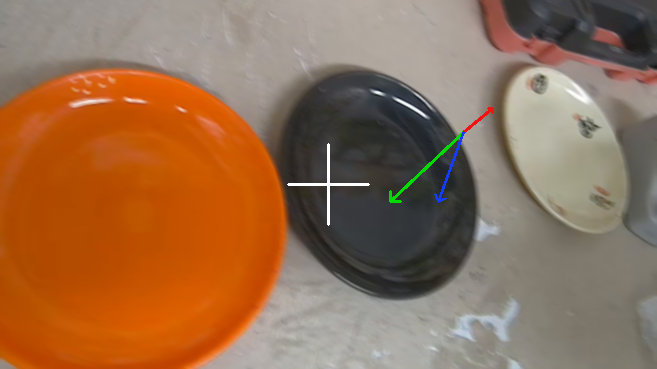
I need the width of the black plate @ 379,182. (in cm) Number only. 15.0
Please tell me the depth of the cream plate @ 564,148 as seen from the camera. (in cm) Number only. 44.1
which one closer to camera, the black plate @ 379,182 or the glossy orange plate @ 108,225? glossy orange plate
